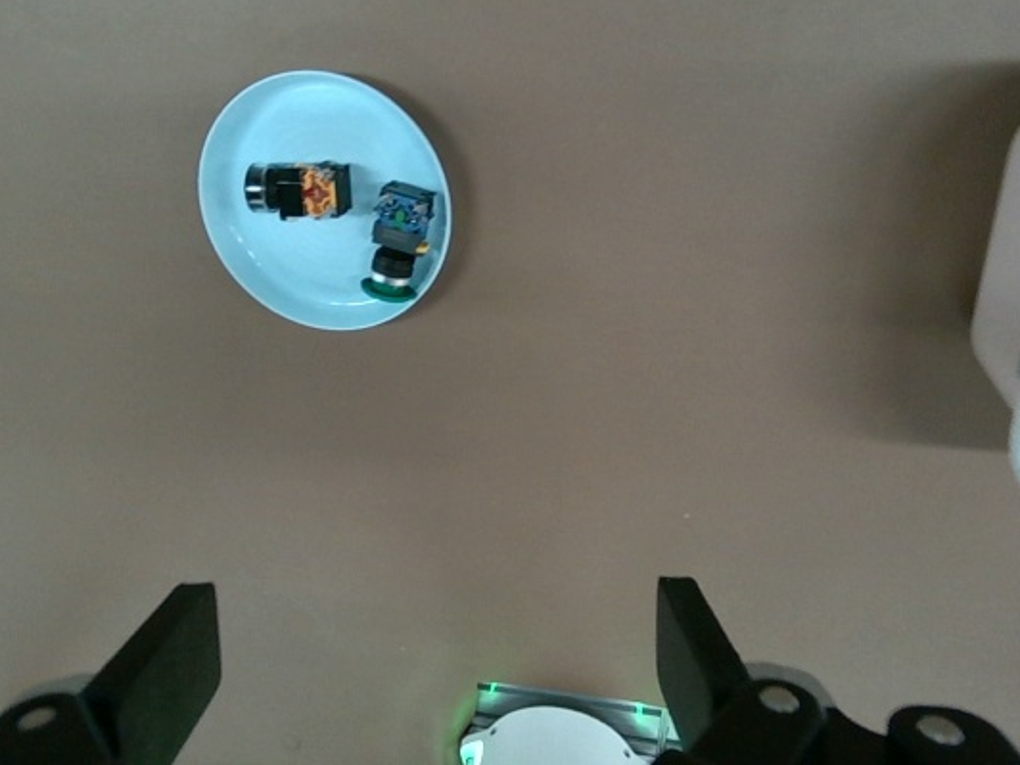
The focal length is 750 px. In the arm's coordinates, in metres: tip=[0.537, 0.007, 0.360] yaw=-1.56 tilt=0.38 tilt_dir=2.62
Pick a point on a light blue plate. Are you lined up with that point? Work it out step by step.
Light blue plate: at (301, 267)
Spot straight below the gripper: (581, 187)
Error right in the picture ~ -0.206 m
Error up in the picture ~ -0.067 m
Picture right, in the arm's axes = (cos(yaw), sin(yaw)) = (cos(-1.56), sin(-1.56)) = (0.011, -1.000)
Picture up, in the arm's axes = (-sin(yaw), cos(yaw)) = (1.000, 0.011)
Move = error right * picture right + error up * picture up = -0.206 * (0.011, -1.000) + (-0.067) * (1.000, 0.011) = (-0.069, 0.205) m
Target = tip + move = (0.537, 0.007) + (-0.069, 0.205) = (0.468, 0.212) m
Distance to move = sqrt((-0.069)**2 + 0.205**2) = 0.216 m
Lined up (within 0.02 m)? 0.216 >= 0.02, so no
